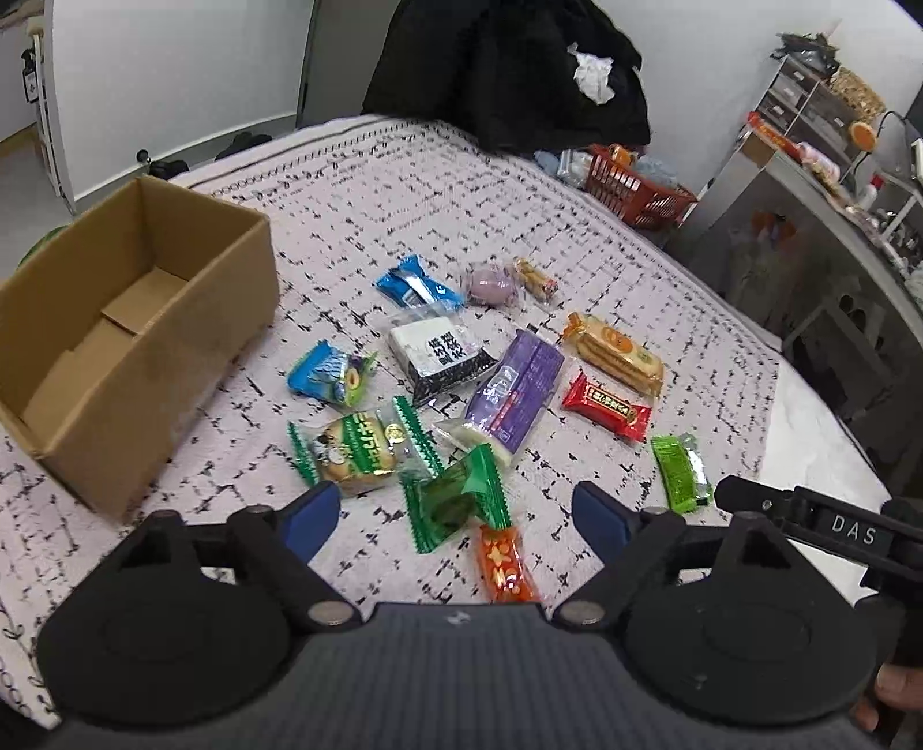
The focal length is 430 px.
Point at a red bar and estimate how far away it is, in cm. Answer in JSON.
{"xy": [606, 407], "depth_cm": 32.1}
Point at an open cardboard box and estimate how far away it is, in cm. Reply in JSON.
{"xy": [190, 300], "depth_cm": 20.0}
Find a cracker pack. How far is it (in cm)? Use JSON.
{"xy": [614, 352], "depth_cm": 35.3}
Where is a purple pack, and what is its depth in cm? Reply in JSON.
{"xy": [516, 392], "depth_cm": 29.6}
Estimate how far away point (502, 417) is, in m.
0.281
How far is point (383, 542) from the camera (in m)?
0.238
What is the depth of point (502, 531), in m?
0.239
